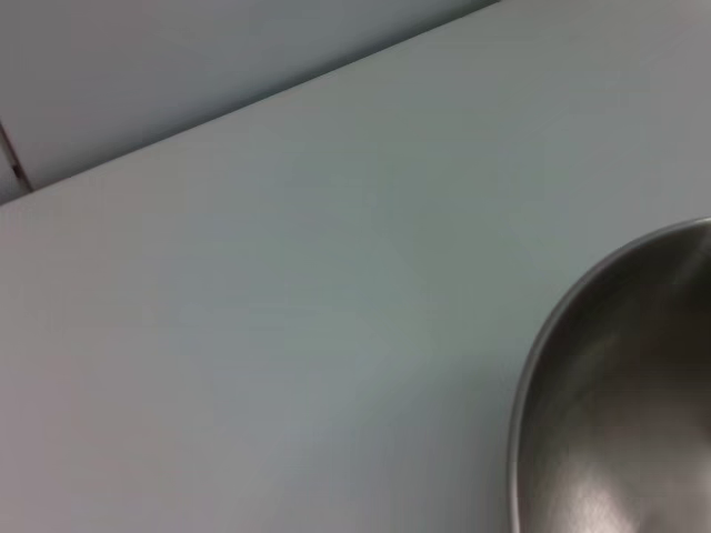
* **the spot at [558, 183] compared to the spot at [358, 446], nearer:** The spot at [358, 446]
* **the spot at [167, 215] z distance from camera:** 32.6 centimetres
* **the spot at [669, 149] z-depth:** 37.2 centimetres
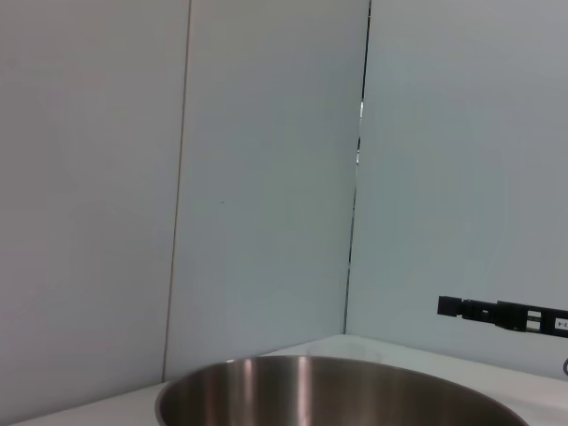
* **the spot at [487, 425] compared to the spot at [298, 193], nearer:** The spot at [487, 425]
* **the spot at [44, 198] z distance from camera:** 51.6 centimetres
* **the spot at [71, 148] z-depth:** 53.4 centimetres
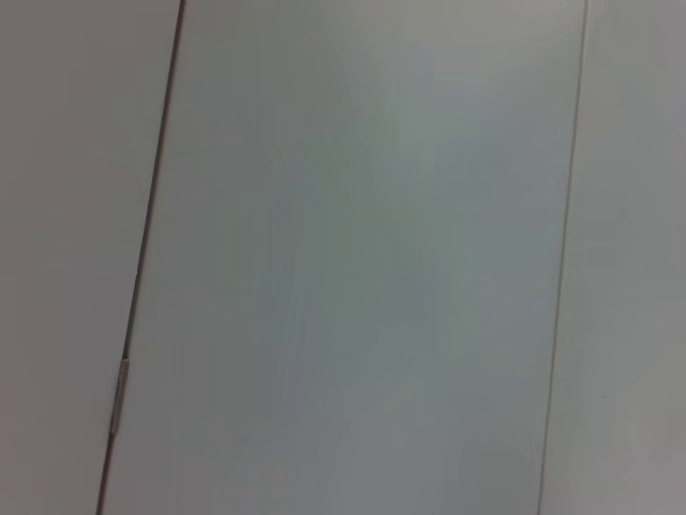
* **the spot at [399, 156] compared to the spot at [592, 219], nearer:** The spot at [399, 156]
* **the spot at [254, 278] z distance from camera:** 45.1 centimetres
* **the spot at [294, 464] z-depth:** 46.4 centimetres
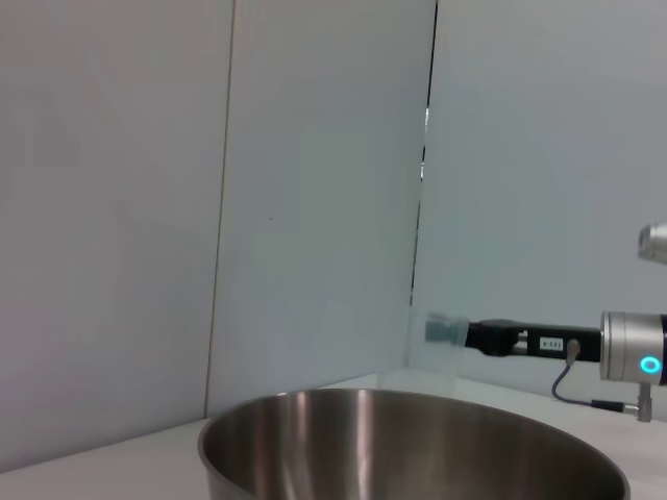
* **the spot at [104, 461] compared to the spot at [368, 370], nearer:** The spot at [104, 461]
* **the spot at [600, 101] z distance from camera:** 81.2 centimetres
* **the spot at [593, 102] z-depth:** 81.7 centimetres
